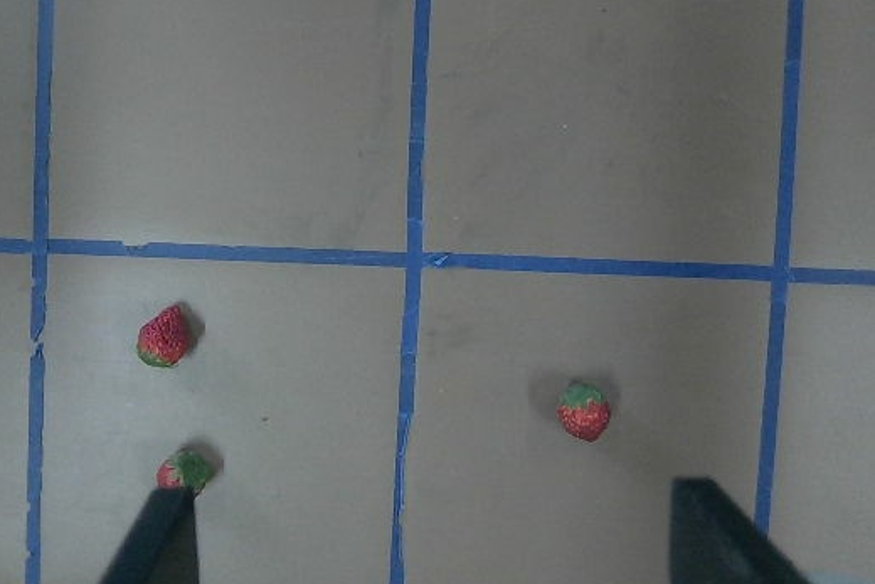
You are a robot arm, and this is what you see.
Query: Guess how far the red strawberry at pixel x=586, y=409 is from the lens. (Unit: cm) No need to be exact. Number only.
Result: 48
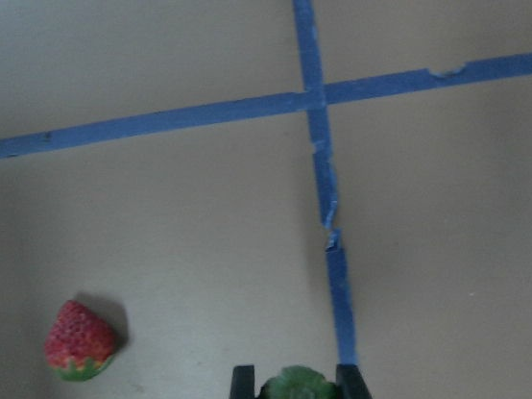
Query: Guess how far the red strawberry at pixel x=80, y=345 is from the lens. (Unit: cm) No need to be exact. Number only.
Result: 21
